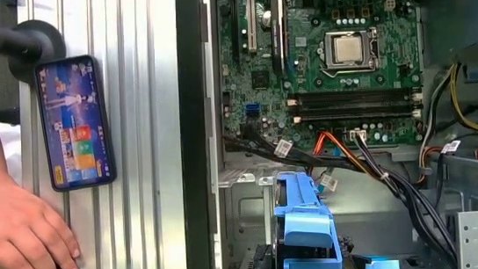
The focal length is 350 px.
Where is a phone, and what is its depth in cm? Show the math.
Position in the image: (81, 158)
Opposite edges: (64, 59), (85, 187)
Size in pixels = √((85 - 64)² + (187 - 59)²) = 130 px
Real size ≈ 16.4 cm
Distance from the camera = focal length · real size / size in pixels = 350 · 16.4 / 130 = 44.2 cm
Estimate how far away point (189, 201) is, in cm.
26.8
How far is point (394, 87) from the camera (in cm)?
42.4
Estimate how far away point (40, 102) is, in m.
0.437
